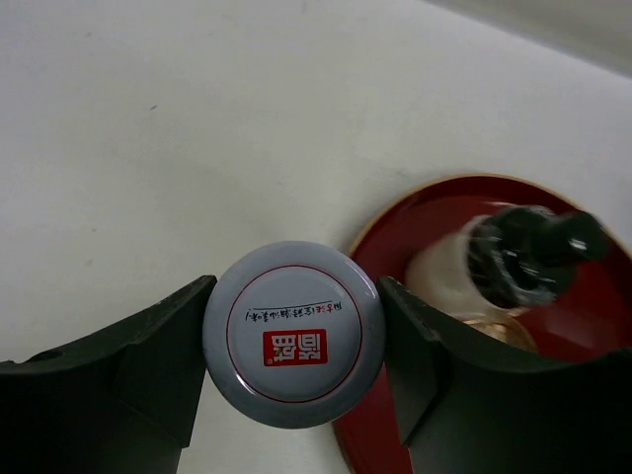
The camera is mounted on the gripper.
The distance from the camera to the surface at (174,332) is 4.1 inches.
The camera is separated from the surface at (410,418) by 4.0 inches.
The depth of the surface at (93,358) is 2.8 inches.
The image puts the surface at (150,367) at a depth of 3.5 inches.
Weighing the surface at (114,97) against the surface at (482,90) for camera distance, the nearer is the surface at (114,97).
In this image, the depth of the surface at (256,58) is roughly 13.9 inches.
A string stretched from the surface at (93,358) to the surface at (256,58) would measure 13.4 inches.
